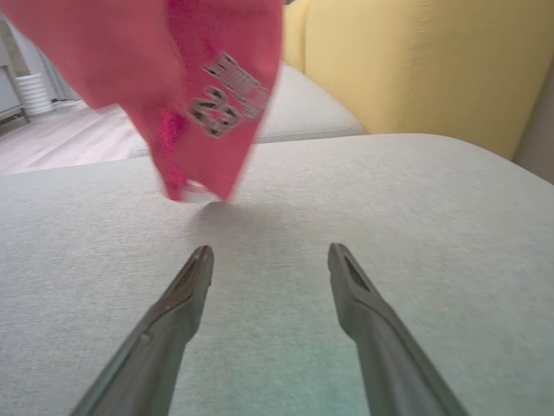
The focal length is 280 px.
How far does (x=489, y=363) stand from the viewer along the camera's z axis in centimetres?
15.3

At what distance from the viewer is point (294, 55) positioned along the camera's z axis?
1.745m

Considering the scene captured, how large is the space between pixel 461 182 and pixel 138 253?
335 mm

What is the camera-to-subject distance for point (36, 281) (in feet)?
0.681

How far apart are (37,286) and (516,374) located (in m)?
0.322

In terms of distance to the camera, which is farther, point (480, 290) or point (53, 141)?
point (53, 141)

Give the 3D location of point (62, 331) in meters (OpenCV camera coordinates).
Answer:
(-0.142, 0.081, 0.173)

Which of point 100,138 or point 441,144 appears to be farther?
point 100,138

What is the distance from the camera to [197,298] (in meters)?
0.086

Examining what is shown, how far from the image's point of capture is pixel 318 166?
358mm

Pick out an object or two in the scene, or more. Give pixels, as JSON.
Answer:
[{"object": "printed number", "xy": [225, 110]}]

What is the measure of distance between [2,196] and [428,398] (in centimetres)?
47.7

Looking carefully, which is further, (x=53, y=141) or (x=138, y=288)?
(x=53, y=141)

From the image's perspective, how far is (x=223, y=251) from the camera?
22.8cm

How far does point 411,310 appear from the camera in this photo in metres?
0.182

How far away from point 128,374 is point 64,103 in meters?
4.097

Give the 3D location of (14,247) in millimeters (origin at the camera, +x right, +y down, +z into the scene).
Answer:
(-242, 35, 244)

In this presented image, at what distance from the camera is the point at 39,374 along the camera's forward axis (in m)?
0.152
